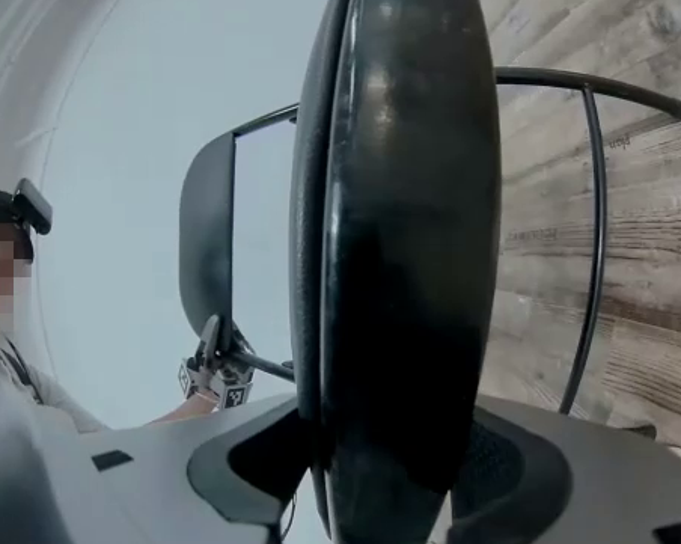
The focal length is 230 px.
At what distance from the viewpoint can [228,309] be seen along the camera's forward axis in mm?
434

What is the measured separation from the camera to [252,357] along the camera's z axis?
42.1 cm

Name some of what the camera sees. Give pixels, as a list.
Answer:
- backrest (207, 229)
- curved tube (600, 190)

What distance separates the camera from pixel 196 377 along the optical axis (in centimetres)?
39.4

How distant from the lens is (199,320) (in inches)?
19.02
